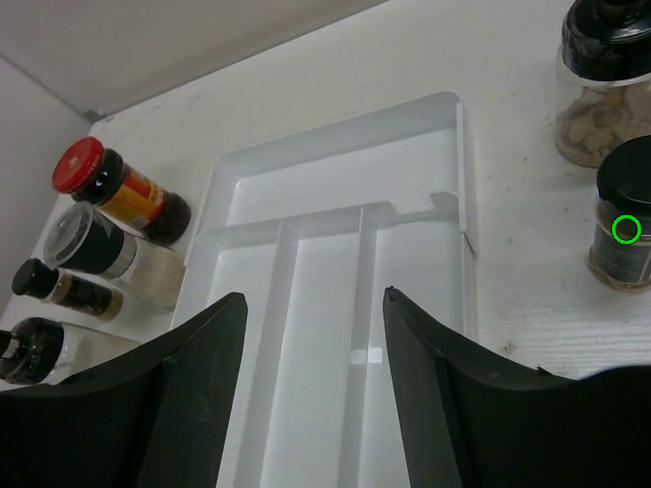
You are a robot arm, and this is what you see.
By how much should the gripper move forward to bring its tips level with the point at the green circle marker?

4.5 centimetres

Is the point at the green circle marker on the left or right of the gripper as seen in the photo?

right

